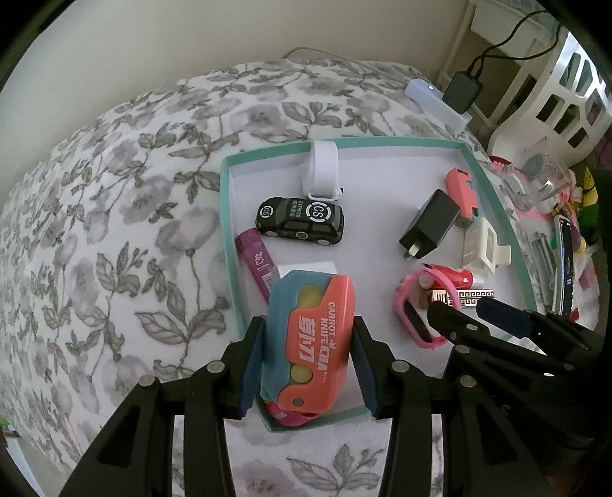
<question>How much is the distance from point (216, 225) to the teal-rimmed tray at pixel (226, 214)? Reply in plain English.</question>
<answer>The Euclidean distance from point (216, 225) to the teal-rimmed tray at pixel (226, 214) measures 31 mm.</answer>
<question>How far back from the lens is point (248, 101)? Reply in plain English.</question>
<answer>As far as I can tell, point (248, 101) is 263 mm from the camera.</answer>
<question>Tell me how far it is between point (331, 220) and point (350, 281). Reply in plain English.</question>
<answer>distance from point (331, 220) to point (350, 281) is roughly 81 mm</answer>
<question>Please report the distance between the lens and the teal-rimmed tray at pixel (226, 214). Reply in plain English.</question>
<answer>The teal-rimmed tray at pixel (226, 214) appears at a camera distance of 180 mm.</answer>
